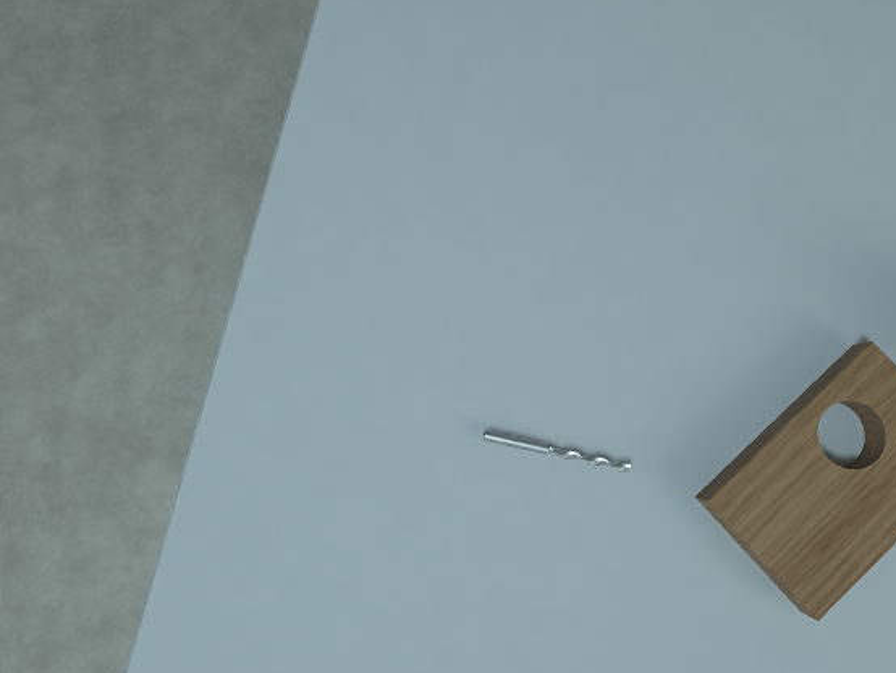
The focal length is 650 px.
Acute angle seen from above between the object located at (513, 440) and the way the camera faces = 76 deg
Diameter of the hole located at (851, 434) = 28 millimetres
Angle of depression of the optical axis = 83 deg
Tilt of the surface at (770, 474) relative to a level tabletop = 0 deg
